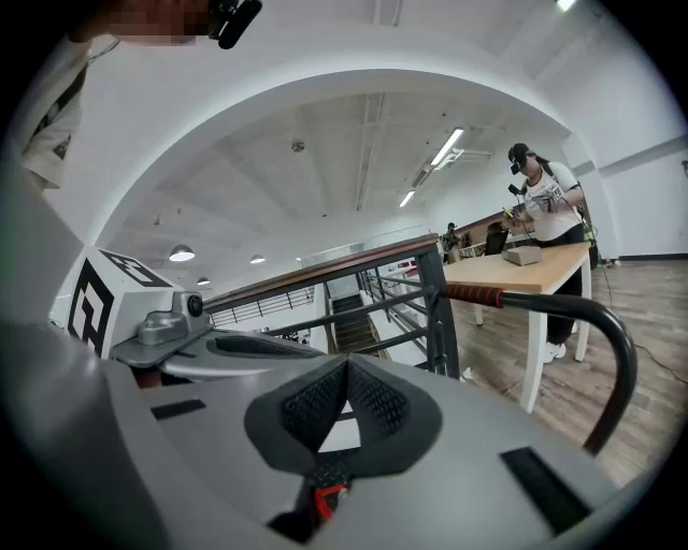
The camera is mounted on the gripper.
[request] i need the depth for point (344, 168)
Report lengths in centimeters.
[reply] I'd say 376.7 centimeters.
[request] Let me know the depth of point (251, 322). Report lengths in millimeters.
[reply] Depth: 6606 millimeters.
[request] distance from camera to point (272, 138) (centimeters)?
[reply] That's 230.7 centimeters.
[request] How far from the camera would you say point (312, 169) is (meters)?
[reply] 3.546 meters, roughly.
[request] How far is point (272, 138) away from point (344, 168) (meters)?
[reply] Roughly 1.986 meters.
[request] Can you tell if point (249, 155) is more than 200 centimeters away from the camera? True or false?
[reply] true
